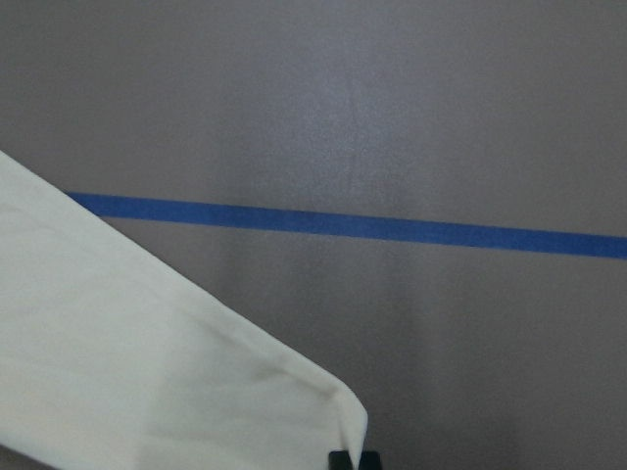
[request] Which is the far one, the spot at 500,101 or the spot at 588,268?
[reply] The spot at 500,101
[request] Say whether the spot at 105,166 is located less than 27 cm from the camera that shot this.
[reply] Yes
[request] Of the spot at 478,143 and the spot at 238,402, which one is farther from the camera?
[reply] The spot at 478,143
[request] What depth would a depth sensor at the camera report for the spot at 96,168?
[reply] 20.2 cm
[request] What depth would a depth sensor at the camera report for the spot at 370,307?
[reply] 18.0 cm
